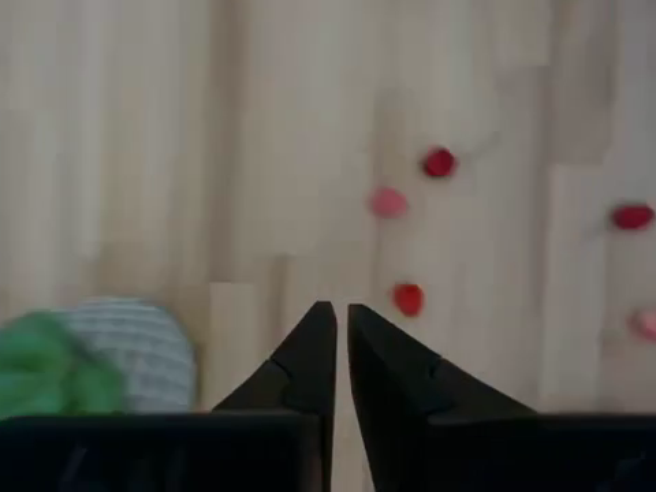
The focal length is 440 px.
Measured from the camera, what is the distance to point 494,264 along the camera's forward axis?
0.368 meters

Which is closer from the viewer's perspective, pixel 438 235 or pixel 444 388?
pixel 444 388

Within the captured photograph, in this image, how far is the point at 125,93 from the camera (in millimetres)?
366

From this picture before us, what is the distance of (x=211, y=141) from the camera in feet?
1.203

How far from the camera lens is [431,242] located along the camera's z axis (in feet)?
1.207

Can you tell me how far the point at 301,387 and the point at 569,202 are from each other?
366 mm

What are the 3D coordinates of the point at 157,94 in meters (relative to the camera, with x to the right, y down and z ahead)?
(-0.145, -0.128, 0.366)

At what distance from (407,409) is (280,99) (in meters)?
0.339

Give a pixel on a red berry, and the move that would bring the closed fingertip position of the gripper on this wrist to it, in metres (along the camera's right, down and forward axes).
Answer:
(409, 298), offset (0.062, 0.023, 0.254)

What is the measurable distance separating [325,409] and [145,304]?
1.053 ft

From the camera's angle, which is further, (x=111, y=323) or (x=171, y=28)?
(x=171, y=28)

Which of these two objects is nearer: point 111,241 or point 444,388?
point 444,388

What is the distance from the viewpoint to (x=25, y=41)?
366mm

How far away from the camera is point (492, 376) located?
0.369m

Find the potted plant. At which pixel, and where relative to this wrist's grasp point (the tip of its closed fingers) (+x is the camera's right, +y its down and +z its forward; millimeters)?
(64,366), offset (-139, 43, 109)

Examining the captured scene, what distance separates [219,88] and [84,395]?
25.9 centimetres

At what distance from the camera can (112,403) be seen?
8.78 inches

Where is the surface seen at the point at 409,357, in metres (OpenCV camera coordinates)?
(0.014, 0.019, 0.076)

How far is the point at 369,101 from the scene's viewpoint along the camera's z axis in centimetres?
36.6
